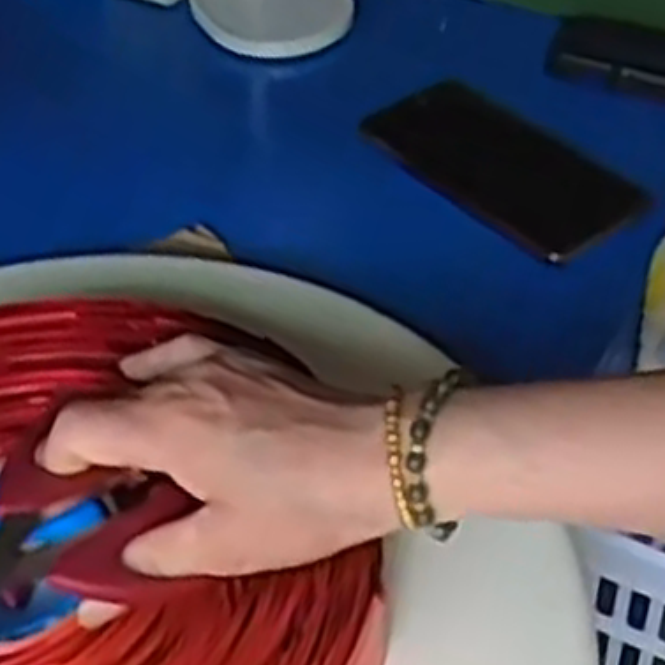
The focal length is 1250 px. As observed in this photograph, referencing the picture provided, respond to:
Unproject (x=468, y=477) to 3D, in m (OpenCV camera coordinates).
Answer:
(0.043, 0.045, 0.396)

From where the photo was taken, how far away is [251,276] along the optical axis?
61.1cm

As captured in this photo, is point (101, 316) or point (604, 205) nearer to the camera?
point (101, 316)

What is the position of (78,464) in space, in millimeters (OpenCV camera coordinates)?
(-84, 44, 429)

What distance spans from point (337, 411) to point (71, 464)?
92 millimetres

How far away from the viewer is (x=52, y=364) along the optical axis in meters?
0.52

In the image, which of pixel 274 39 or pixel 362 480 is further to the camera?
pixel 274 39

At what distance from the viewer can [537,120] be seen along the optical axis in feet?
2.42

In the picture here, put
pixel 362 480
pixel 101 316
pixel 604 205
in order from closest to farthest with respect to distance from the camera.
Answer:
pixel 362 480, pixel 101 316, pixel 604 205

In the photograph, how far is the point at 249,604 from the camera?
0.43 metres

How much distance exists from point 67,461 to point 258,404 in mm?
68

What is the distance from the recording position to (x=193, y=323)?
535 millimetres

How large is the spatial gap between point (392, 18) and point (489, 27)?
6.8 centimetres

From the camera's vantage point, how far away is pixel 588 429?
0.39 metres

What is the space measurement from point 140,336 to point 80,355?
0.99 inches

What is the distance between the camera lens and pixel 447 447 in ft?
1.31

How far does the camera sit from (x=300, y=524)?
0.40m

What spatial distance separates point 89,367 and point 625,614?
1.121 feet

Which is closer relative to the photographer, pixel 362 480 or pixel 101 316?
pixel 362 480

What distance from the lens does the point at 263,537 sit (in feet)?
1.34

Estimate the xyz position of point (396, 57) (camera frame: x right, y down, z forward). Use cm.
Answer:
(4.2, -18.0, 81.1)

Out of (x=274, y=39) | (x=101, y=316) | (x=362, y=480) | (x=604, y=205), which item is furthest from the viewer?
(x=274, y=39)

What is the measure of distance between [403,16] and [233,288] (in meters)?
0.32
